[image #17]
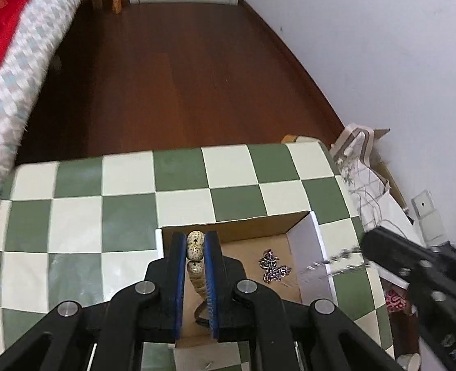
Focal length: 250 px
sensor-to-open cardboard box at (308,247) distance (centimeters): 29.5
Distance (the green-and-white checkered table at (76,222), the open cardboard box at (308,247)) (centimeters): 29.8
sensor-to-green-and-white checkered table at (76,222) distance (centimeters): 28.5
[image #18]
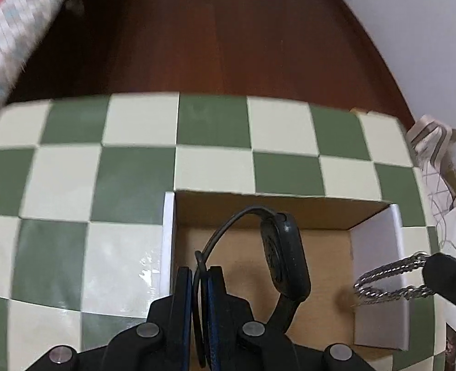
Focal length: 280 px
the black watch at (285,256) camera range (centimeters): 10.7
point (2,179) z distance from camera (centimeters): 22.5
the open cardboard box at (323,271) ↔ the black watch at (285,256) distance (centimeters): 15.9
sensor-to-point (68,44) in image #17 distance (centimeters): 113.9
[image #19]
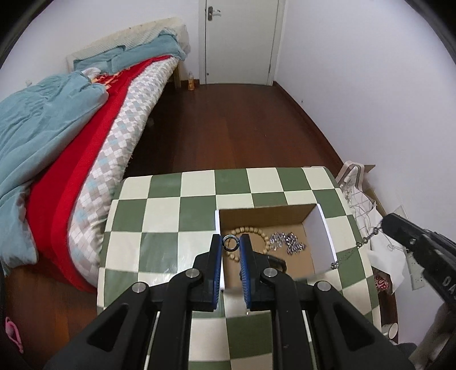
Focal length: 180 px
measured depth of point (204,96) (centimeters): 162.8
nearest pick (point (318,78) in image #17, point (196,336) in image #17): point (196,336) in image #17
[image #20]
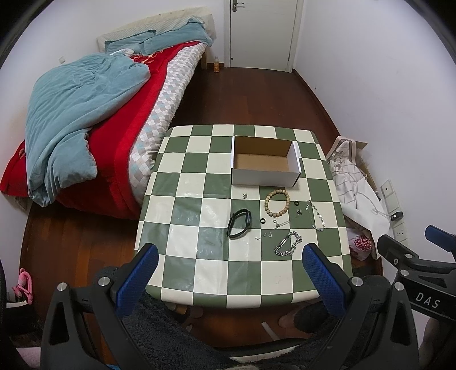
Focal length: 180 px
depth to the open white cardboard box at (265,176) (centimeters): 44.0
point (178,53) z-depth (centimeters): 109.6
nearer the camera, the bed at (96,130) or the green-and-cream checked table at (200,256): green-and-cream checked table
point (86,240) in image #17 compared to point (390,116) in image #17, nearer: point (86,240) in image #17
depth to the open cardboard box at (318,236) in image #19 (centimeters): 27.6
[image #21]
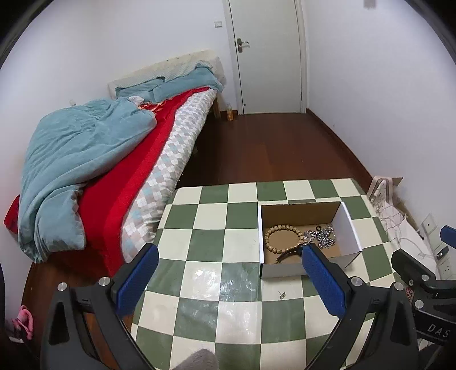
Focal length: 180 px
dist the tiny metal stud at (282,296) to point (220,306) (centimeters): 11.1
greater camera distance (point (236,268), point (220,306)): point (236,268)
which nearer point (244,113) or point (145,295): point (145,295)
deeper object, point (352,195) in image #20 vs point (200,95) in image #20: point (200,95) in image #20
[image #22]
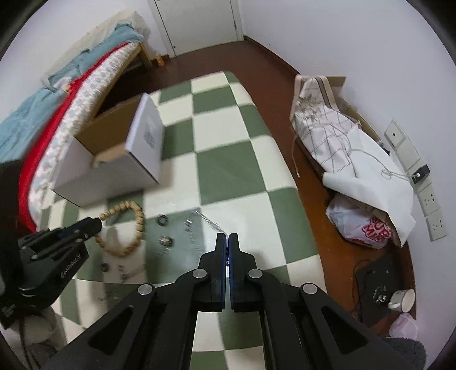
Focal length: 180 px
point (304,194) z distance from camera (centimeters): 64.7
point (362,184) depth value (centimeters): 37.3
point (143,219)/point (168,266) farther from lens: point (143,219)
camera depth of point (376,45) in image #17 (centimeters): 78.1
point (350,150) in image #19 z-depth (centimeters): 92.4
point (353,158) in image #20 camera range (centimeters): 86.5
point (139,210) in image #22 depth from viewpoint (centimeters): 20.2
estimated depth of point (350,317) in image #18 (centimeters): 22.9
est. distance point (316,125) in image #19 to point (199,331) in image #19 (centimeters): 154.6
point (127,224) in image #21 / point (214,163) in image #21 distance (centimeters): 105.1
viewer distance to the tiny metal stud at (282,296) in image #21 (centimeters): 25.9
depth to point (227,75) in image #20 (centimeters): 179.7
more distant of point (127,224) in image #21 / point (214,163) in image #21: point (214,163) in image #21
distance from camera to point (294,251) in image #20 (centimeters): 39.0
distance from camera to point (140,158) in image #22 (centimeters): 17.8
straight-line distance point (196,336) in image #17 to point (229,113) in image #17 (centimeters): 97.1
